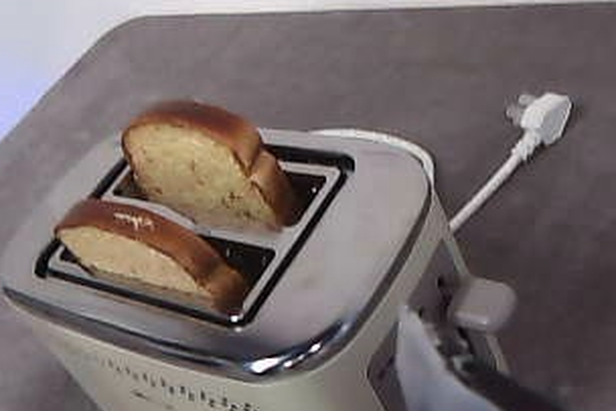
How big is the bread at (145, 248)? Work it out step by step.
Physical size ≈ 10.3 cm
Opposite edges: (59, 223), (242, 277)
Apparent size = √((242 − 59)² + (277 − 223)²) = 191 px
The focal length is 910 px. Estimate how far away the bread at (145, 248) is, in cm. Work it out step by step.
Distance = focal length × physical size / apparent size = 910 × 10.3 / 191 = 49.1 cm
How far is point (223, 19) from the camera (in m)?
1.080
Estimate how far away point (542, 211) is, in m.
0.639
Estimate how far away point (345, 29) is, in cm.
94.3
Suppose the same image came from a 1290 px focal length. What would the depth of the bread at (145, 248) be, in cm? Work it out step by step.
Distance = focal length × physical size / apparent size = 1290 × 10.3 / 191 = 69.6 cm
